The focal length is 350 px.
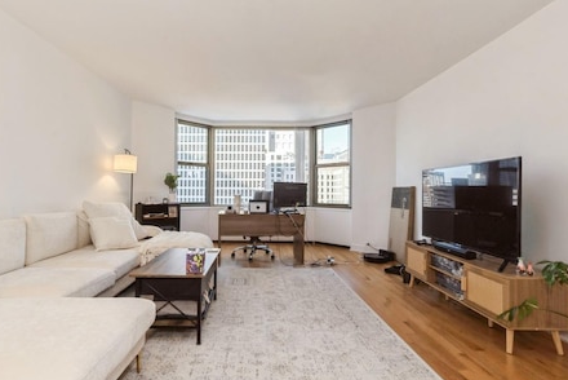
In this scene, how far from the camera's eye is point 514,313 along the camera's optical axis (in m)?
2.35

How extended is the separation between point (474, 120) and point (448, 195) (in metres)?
0.92

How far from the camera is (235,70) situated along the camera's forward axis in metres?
4.14

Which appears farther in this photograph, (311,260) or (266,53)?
(311,260)

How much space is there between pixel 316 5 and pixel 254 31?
2.11 ft

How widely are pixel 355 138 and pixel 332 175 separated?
98cm

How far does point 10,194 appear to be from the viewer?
291cm

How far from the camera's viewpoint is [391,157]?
595 centimetres

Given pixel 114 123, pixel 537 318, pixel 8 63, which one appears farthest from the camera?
pixel 114 123

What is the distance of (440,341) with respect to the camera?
8.52ft

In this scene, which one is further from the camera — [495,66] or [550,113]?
[495,66]

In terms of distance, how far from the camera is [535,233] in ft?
9.79

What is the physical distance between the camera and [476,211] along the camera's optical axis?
3016 mm

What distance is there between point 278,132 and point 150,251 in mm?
4399

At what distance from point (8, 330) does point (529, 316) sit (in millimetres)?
3030

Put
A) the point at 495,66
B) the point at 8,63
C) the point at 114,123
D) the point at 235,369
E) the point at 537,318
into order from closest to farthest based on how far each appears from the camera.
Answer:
the point at 235,369, the point at 537,318, the point at 8,63, the point at 495,66, the point at 114,123

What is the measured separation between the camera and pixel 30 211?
3.16m

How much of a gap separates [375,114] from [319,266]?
110 inches

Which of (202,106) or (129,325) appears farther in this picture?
(202,106)

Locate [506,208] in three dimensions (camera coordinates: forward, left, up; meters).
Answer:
(2.72, -1.61, -0.14)

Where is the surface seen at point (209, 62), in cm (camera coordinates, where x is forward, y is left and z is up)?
(390, 85, 142)

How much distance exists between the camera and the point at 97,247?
11.2 feet

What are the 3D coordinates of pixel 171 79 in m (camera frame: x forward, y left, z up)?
(4.49, 1.50, 1.44)
